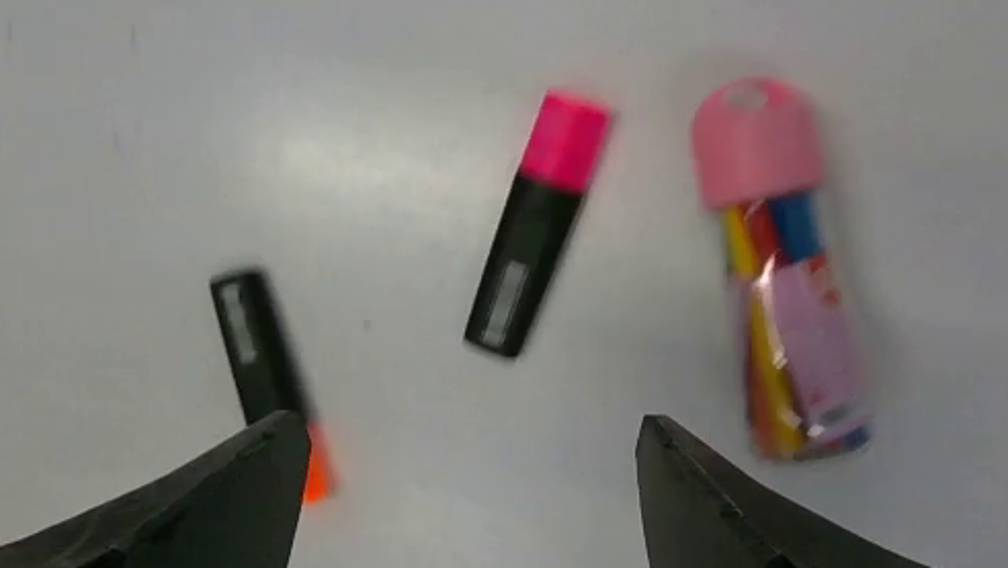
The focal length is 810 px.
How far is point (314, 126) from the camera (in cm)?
33.6
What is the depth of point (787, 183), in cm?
26.4
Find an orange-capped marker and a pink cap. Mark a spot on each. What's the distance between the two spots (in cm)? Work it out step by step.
Orange-capped marker: pixel (265, 372), depth ≈ 34.2 cm
Pink cap: pixel (757, 150), depth ≈ 26.5 cm
Difference across the image ≈ 20.0 cm
Depth difference = 34.2 - 26.5 = 7.7 cm
Total distance = √(difference across the image² + depth difference²) = √(20.0² + 7.7²) = 21.4 cm
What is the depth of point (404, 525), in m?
0.353
